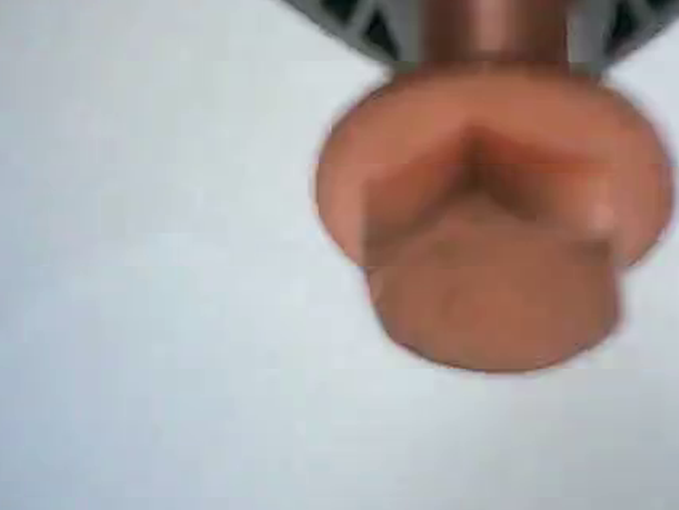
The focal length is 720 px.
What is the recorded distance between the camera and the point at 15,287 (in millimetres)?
185

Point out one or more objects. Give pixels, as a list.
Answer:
- copper bolt (494,233)

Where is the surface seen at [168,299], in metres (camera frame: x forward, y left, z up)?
(0.186, 0.044, -0.011)

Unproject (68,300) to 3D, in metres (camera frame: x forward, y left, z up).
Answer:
(0.187, 0.071, -0.012)

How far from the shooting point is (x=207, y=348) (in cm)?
19.4

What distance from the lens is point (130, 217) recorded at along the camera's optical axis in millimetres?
173

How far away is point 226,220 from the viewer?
173 millimetres

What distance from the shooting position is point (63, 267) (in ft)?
0.595

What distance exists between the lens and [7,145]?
164 mm

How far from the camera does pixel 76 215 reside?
0.568ft

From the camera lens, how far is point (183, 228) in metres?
0.174
